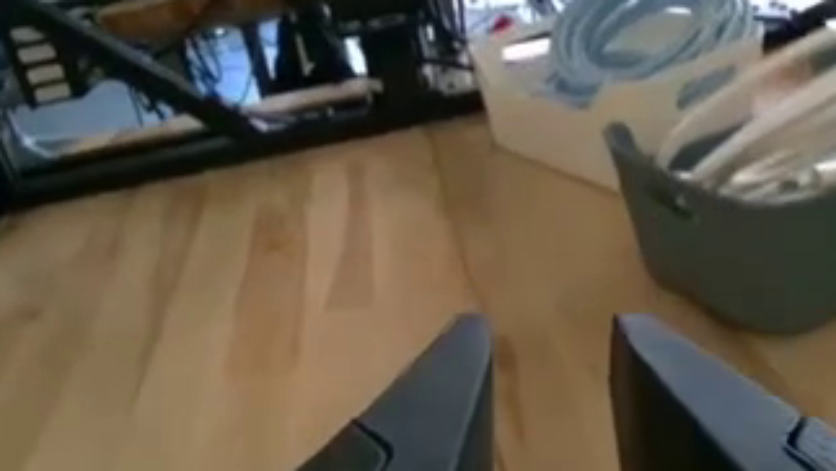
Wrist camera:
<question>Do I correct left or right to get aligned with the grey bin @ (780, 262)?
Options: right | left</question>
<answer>right</answer>
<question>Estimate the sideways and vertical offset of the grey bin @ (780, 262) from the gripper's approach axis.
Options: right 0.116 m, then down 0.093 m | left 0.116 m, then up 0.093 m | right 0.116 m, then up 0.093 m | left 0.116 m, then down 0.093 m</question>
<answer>right 0.116 m, then down 0.093 m</answer>
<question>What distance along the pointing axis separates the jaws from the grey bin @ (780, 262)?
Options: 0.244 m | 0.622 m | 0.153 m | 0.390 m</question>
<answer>0.244 m</answer>
